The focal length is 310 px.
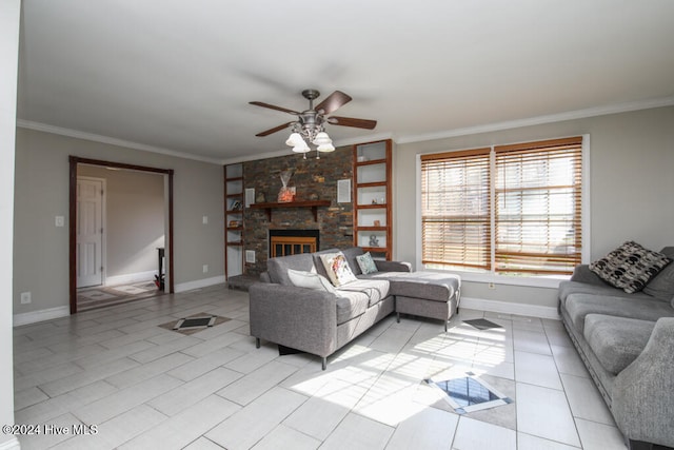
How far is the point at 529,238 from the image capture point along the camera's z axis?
4012mm

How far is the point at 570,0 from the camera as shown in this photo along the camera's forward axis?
6.03 ft

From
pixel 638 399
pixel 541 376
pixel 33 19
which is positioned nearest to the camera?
pixel 638 399

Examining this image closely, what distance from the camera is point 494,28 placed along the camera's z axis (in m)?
2.11

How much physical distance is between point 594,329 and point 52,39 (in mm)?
4259

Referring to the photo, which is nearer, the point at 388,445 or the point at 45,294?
the point at 388,445

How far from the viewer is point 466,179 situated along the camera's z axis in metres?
4.42

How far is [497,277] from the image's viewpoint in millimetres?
4168

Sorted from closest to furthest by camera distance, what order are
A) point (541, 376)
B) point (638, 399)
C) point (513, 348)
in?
1. point (638, 399)
2. point (541, 376)
3. point (513, 348)

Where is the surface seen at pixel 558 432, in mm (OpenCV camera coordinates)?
(1277, 1195, 1776)

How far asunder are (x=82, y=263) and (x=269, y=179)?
398cm

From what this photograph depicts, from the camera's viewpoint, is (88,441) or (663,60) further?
(663,60)

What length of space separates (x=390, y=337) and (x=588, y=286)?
2175 mm

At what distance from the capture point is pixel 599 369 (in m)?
2.03

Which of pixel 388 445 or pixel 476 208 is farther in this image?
pixel 476 208

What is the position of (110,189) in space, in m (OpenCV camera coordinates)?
(-4.70, -0.74, 6.39)

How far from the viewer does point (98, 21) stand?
1.99 meters

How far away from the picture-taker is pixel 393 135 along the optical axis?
464cm

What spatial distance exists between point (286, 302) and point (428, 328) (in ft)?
5.73

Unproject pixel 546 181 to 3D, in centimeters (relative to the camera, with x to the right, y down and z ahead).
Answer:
(266, -55, 393)

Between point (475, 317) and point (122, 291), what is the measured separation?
603 cm

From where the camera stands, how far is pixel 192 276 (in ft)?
19.1

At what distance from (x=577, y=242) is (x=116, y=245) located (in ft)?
26.4
